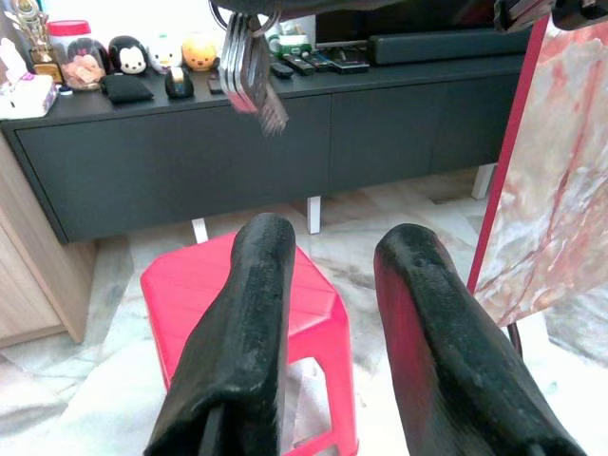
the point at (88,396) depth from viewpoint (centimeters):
93.2
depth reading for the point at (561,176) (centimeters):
63.9
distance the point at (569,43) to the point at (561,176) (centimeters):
22.3
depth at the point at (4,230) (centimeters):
81.1
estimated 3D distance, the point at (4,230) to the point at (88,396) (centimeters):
43.9
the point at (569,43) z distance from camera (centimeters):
50.4
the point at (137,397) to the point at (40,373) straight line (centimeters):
28.0
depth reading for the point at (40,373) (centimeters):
98.1
